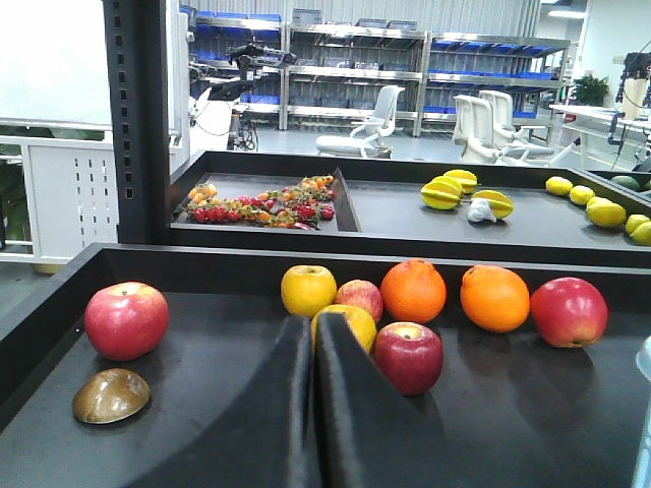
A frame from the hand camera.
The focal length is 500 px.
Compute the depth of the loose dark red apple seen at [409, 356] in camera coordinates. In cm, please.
55 centimeters.
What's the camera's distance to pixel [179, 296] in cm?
76 centimeters.
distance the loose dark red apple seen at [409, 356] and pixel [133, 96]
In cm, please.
52 centimeters.
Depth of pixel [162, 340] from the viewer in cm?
64 centimeters.
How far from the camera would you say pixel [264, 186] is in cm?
140 centimeters.
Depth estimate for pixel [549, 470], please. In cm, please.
48 centimeters.
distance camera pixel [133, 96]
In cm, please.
72 centimeters.
